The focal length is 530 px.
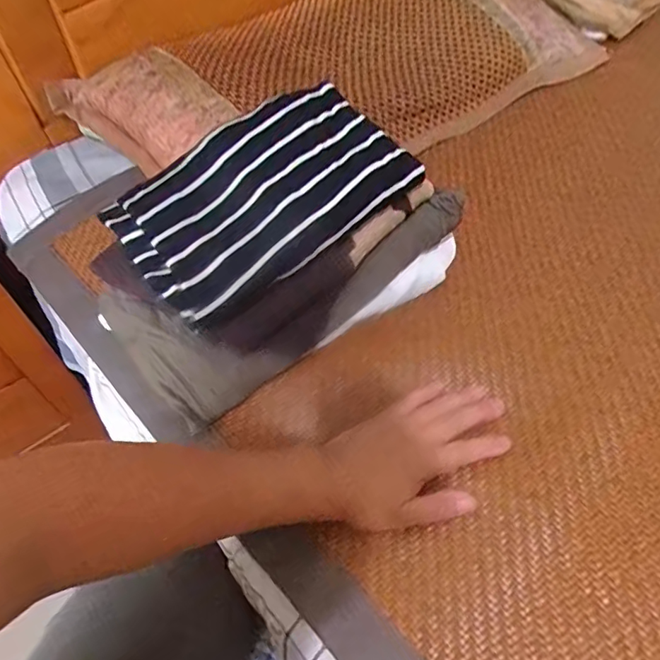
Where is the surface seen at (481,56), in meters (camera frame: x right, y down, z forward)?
(0.210, -0.379, 0.727)

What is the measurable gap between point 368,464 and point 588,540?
0.17 metres

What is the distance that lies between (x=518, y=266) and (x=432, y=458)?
0.829 feet

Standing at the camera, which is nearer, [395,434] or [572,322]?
[395,434]

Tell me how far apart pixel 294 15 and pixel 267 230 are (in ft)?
1.54

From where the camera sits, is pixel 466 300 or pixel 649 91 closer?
pixel 466 300

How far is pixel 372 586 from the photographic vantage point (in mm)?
381

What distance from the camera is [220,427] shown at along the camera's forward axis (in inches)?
18.45

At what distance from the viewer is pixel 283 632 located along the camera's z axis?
39.5 cm

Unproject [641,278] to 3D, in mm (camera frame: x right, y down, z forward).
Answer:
(324, -54, 546)

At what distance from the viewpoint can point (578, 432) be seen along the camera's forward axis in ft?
1.43

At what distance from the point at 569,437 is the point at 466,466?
3.54 inches

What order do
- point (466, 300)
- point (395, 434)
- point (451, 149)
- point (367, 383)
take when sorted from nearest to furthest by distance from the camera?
point (395, 434) < point (367, 383) < point (466, 300) < point (451, 149)

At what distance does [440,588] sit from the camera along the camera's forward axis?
1.237 feet

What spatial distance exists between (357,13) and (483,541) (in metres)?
0.70

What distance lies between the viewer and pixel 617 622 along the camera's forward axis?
1.165ft

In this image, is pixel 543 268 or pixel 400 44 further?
pixel 400 44

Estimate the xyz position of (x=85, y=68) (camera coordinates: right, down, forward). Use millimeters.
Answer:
(-346, -369, 743)

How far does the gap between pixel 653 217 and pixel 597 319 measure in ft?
0.60

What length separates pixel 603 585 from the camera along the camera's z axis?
369 mm

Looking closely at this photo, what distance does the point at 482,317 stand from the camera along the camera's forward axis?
1.704ft

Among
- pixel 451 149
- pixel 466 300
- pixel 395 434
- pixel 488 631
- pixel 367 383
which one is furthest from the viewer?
pixel 451 149

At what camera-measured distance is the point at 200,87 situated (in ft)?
1.96
